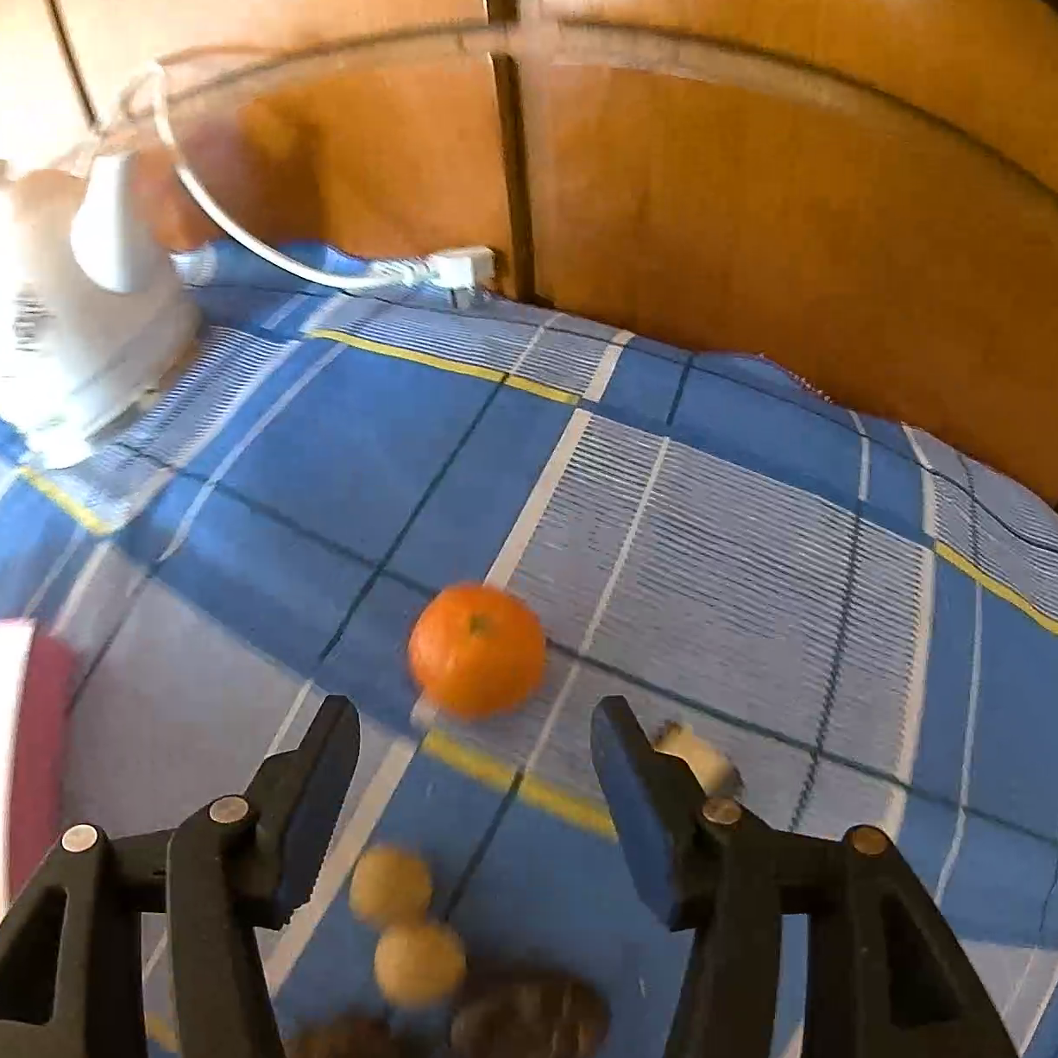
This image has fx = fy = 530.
If the image were spun half a turn in its own plane, would the white kettle at (70, 314) lie to the left or right of the orange at (477, 645)?
Answer: Right
Scanning upward from the bottom edge of the image, which of the orange at (477, 645) or the white kettle at (70, 314) do you hit first?
Answer: The orange
Which is nearer the right edge of the frame, the white kettle at (70, 314) or the orange at (477, 645)?
Answer: The orange
Using a camera frame where z increases straight out from the lens, is the z value of the yellow fruit at (391, 883) smaller than that of the white kettle at (70, 314)?
Answer: Yes
Pulled directly away from the camera, would the white kettle at (70, 314) lead the way ahead of the yellow fruit at (391, 883)?
Answer: Yes
